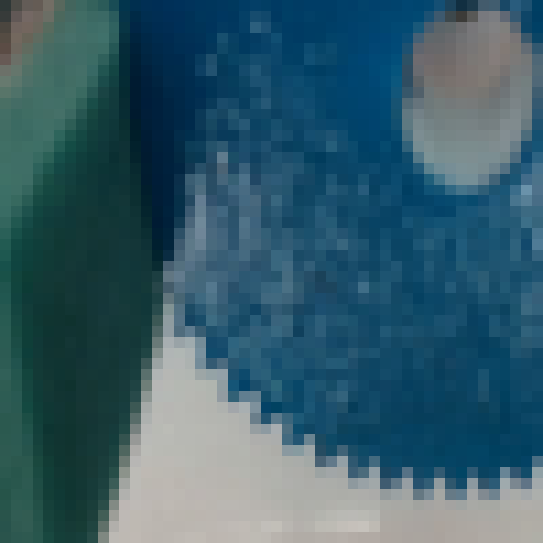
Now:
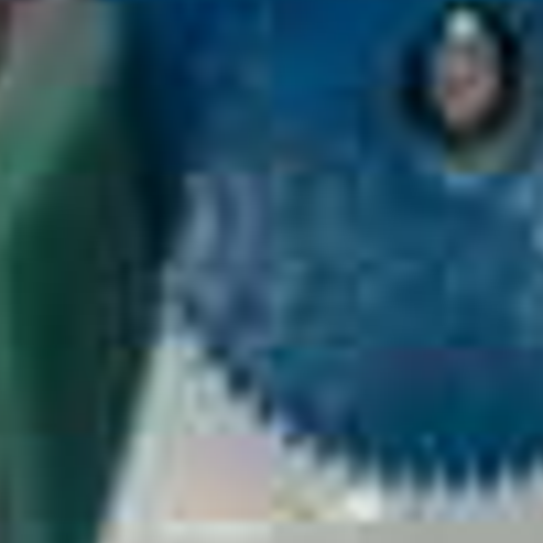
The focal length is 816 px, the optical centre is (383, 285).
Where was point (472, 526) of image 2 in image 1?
out of view
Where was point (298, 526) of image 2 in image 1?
out of view
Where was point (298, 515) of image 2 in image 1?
[334, 535]
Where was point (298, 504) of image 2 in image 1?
[334, 524]
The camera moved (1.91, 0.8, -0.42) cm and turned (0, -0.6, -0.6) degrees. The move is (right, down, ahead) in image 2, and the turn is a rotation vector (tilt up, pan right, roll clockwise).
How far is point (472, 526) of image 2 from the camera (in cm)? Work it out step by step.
In image 1: out of view, so can't triangulate
Estimated depth ~ 36.0 cm
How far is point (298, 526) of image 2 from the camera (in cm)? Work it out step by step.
In image 1: out of view, so can't triangulate
Estimated depth ~ 36.3 cm
